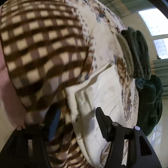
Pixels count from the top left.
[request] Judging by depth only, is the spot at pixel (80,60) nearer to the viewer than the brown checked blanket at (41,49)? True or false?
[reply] false
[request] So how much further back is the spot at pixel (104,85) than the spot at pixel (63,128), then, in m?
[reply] 0.064 m
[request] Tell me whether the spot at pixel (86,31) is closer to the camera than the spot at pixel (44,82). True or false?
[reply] false
